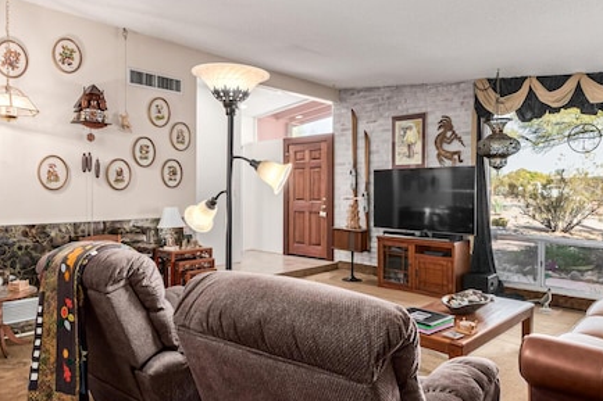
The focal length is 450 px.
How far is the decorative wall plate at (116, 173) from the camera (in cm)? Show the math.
Edges: (118, 158), (118, 191)
Actual span ≈ 31.1 cm
Span in pixels = 191 - 158 = 33 px
Depth = focal length × actual span / span in pixels = 450 × 31.1 / 33 = 424.1 cm
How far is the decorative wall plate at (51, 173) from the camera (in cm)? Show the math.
Edges: (53, 154), (53, 191)
Actual span ≈ 32.0 cm
Span in pixels = 191 - 154 = 37 px
Depth = focal length × actual span / span in pixels = 450 × 32.0 / 37 = 389.2 cm
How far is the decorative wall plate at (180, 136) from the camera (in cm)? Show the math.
Edges: (180, 121), (180, 151)
Actual span ≈ 31.6 cm
Span in pixels = 151 - 121 = 30 px
Depth = focal length × actual span / span in pixels = 450 × 31.6 / 30 = 474.0 cm
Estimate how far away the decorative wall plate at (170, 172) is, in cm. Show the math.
Edges: (172, 158), (172, 188)
Actual span ≈ 31.4 cm
Span in pixels = 188 - 158 = 30 px
Depth = focal length × actual span / span in pixels = 450 × 31.4 / 30 = 471.0 cm
